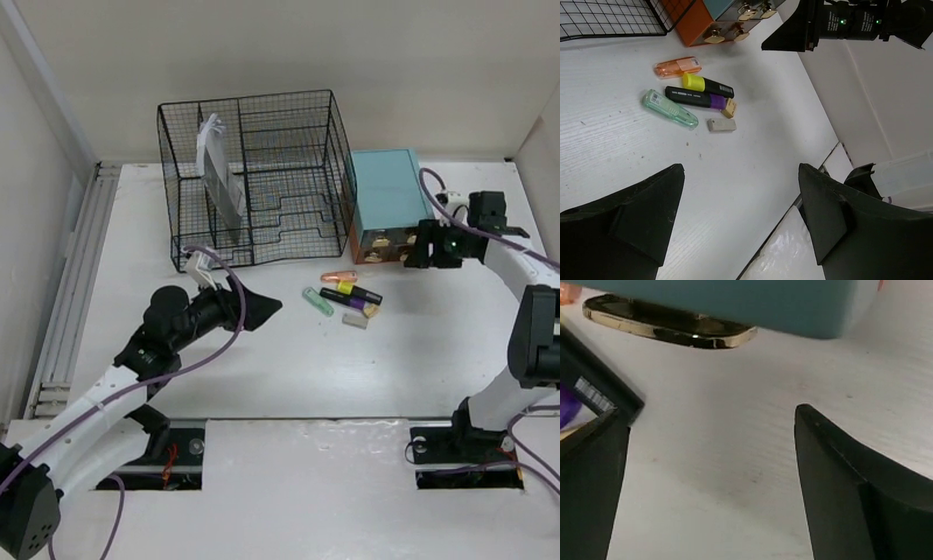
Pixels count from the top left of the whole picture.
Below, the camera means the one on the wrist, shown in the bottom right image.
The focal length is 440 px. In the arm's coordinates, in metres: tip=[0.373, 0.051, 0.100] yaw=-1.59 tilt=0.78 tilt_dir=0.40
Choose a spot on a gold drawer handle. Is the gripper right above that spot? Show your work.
Gold drawer handle: at (670, 323)
Spot straight below the gripper: (774, 372)
Offset right in the image ≈ 0.013 m, ignoring height (the point only appears left of the landing spot because of the viewpoint)
Offset up in the image ≈ 0.035 m
Image right, in the arm's axes = (cos(yaw), sin(yaw)) = (cos(-1.59), sin(-1.59)) = (-0.019, -1.000)
Image up, in the arm's axes = (-sin(yaw), cos(yaw)) = (1.000, -0.019)
Move = offset right × image right + offset up × image up = 0.013 × (-0.019, -1.000) + 0.035 × (1.000, -0.019) = (0.035, -0.014) m
Goal = tip + move = (0.373, 0.051) + (0.035, -0.014) = (0.408, 0.037) m
Distance to move = √(0.035² + (-0.014)²) = 0.038 m
Lined up (within 0.02 m)? 0.038 ≥ 0.02, so no
